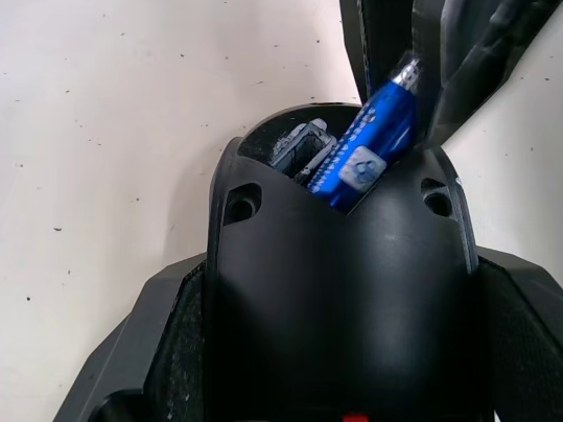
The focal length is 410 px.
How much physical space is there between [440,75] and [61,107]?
0.362ft

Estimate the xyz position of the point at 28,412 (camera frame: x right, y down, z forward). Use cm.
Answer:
(-5.8, 4.6, 9.3)

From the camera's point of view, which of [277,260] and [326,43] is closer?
[277,260]

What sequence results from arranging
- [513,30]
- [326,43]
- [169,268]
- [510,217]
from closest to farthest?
[513,30] < [169,268] < [510,217] < [326,43]

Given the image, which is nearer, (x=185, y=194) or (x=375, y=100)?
(x=375, y=100)

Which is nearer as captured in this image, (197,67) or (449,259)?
(449,259)

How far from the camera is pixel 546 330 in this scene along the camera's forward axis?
5.8cm

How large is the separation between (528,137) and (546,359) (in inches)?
3.23

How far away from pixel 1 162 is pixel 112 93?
0.122 feet

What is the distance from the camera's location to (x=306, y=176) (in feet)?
0.292

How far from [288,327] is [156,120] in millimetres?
79

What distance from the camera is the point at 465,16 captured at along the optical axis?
0.210 ft

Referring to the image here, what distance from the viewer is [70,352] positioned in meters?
0.098

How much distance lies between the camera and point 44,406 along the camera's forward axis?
3.68 inches

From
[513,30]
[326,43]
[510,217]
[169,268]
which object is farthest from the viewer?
[326,43]

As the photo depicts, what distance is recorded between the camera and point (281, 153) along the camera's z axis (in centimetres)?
9.0

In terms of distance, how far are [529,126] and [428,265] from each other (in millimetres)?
71

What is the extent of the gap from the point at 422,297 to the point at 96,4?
143 mm

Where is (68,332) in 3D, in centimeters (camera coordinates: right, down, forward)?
(-5.2, 3.0, 10.0)

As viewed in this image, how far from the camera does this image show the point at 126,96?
0.128m

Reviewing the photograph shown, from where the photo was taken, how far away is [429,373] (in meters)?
0.073

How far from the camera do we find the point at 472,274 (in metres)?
0.080

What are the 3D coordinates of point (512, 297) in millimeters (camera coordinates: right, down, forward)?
(39, 15, 68)
